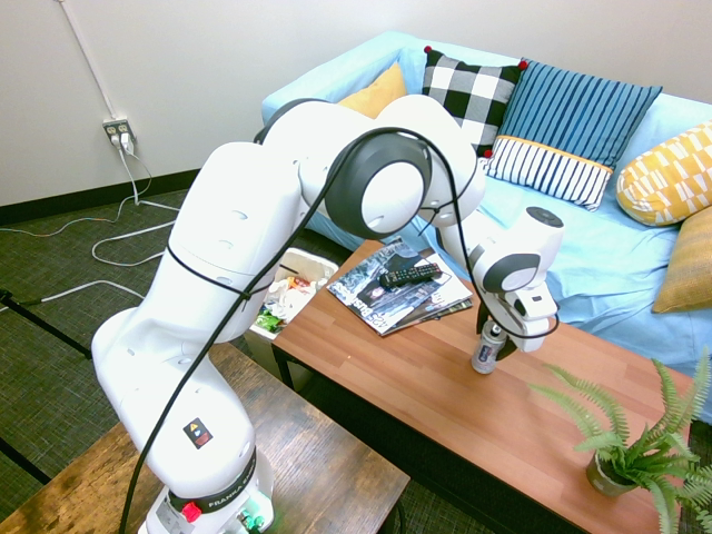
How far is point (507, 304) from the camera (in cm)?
85.3
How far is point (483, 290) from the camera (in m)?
0.93
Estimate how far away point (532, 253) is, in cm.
71.6
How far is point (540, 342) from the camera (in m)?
0.81
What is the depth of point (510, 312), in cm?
85.0
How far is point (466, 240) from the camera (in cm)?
74.6
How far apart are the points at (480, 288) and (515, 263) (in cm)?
24.9
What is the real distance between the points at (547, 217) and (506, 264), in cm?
11.3
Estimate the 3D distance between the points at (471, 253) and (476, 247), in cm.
1.4
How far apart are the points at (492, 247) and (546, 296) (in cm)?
17.4
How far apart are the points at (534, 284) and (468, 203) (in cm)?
32.8
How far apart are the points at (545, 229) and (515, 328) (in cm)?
21.7
